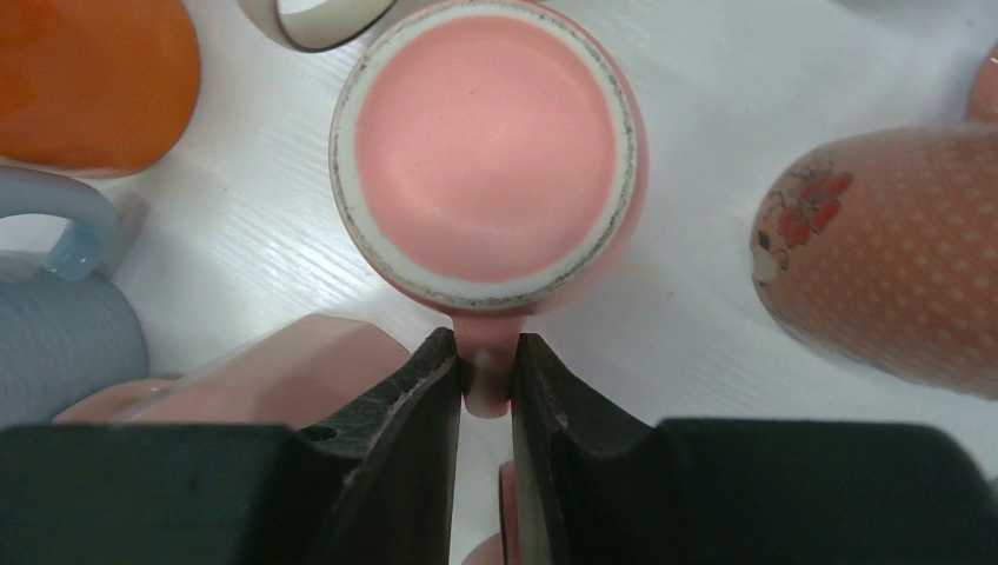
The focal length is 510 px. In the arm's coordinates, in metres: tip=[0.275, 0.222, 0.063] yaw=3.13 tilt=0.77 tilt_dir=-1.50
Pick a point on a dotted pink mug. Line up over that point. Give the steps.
Dotted pink mug: pixel (883, 259)
Where the gripper would land: (486, 342)
Gap right in the picture ≈ 0.102 m
Gap up in the picture ≈ 0.026 m
Picture right, in the arm's axes = (cos(yaw), sin(yaw)) = (cos(3.13), sin(3.13)) = (-1.000, 0.012)
Picture up, in the arm's axes = (-sin(yaw), cos(yaw)) = (-0.012, -1.000)
Move = gap right · picture right + gap up · picture up = 0.102 · (-1.000, 0.012) + 0.026 · (-0.012, -1.000) = (-0.102, -0.025) m
Goal = tip + move = (0.275, 0.222) + (-0.102, -0.025) = (0.173, 0.197) m
Distance to move = √((-0.102)² + (-0.025)²) = 0.105 m
Already lined up (within 0.02 m)? 0.105 ≥ 0.02, so no
